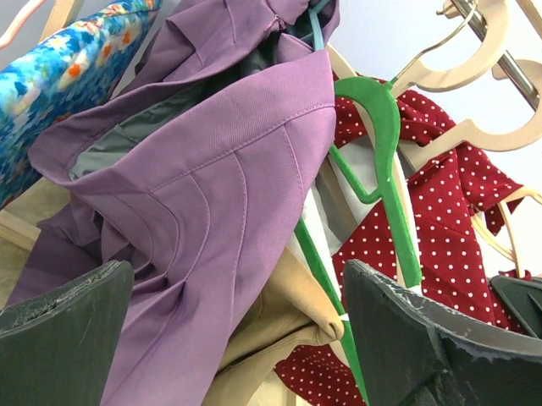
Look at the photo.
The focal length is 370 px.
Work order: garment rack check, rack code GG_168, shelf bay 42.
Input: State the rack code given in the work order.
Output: The rack code is GG_168.
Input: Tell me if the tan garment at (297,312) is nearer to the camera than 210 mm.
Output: no
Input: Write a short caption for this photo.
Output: Colorful garments and wooden and green hangers hang together in front of a gripper.
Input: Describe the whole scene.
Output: Several pieces of clothing and fabric hang close together, including a purple item with visible stitching, a tan one, a dark red one with white dots and a blue floral one. A green hanger and pale wooden hangers are among them, with part of a metal rail at the upper right. Dark gripper fingers reach in from the lower corners.
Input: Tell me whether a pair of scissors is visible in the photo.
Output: No, there are no scissors in view.
